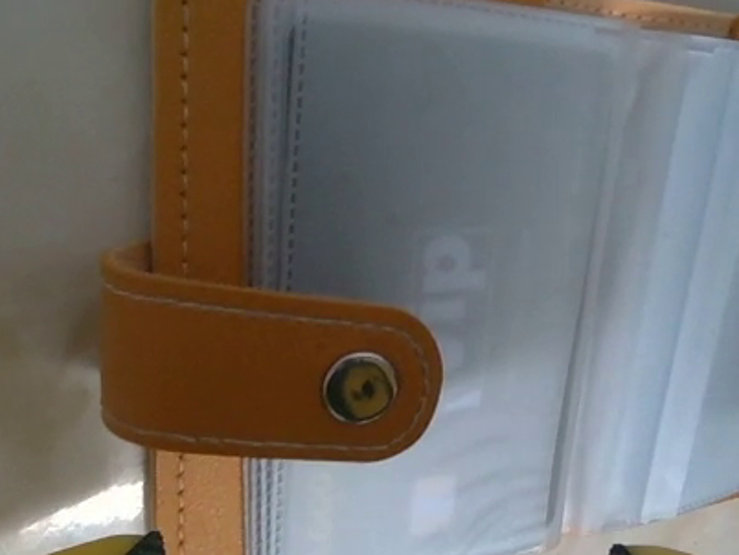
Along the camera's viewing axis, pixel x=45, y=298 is 9.6 cm out.
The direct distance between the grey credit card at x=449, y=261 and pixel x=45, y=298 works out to 5.7 cm.
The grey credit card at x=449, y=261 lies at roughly 11.1 cm from the camera.
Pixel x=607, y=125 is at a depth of 11.9 cm.
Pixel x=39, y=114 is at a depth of 9.1 cm.
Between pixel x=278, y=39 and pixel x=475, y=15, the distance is 3.1 cm.
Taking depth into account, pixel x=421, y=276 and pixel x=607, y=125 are 4.1 cm apart.
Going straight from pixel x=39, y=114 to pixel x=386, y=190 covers 4.6 cm.
